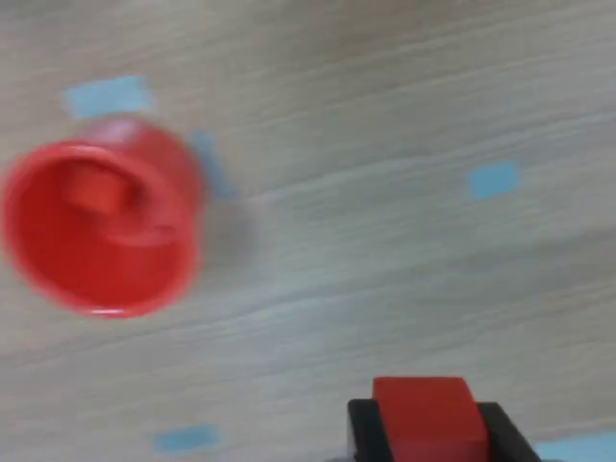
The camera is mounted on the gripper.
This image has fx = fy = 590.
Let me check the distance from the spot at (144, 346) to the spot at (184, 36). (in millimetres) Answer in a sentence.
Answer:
The segment joining the spot at (144, 346) and the spot at (184, 36) has a length of 210 millimetres.
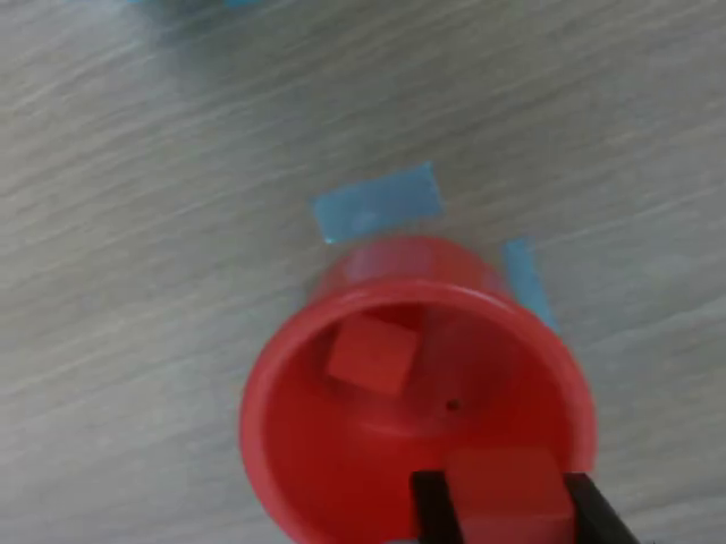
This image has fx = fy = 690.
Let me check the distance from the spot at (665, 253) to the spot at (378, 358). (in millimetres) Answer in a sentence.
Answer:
The segment joining the spot at (665, 253) and the spot at (378, 358) has a length of 107 millimetres.
